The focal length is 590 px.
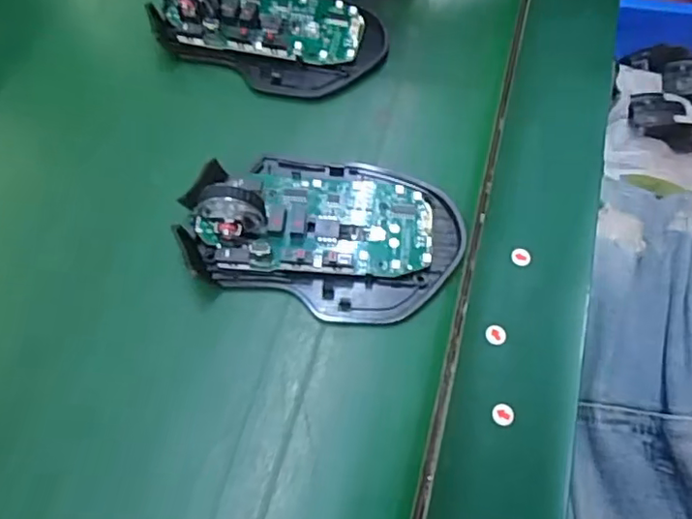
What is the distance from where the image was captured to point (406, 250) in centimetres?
25.2

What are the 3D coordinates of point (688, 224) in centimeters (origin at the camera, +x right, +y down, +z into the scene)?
(25.8, -2.7, 43.1)

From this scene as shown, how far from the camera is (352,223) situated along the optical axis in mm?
258

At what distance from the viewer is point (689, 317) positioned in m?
0.389

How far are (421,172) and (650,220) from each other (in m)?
0.248

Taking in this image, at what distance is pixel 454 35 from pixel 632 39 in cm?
60.4

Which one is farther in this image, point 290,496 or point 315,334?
point 315,334

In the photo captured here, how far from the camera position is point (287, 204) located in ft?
0.859

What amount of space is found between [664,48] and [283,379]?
2.632 ft

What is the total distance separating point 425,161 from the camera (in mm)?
287

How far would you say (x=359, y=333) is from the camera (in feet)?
0.798

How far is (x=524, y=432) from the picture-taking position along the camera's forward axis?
22.4 cm

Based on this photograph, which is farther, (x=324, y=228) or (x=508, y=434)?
(x=324, y=228)

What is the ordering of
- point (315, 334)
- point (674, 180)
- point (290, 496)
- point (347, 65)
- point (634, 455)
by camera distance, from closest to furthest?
point (290, 496) → point (315, 334) → point (347, 65) → point (634, 455) → point (674, 180)

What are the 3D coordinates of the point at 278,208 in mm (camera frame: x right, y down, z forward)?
(-29, -22, 257)

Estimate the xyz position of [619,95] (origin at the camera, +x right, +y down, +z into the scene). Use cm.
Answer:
(36.5, -21.9, 76.9)

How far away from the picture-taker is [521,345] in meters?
0.237

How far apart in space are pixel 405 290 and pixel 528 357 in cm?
5.7

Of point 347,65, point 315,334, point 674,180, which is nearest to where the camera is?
point 315,334

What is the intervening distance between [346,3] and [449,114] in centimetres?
8.2

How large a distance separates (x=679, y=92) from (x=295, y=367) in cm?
73.2

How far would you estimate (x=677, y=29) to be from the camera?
2.581 ft

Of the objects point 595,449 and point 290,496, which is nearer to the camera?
point 290,496
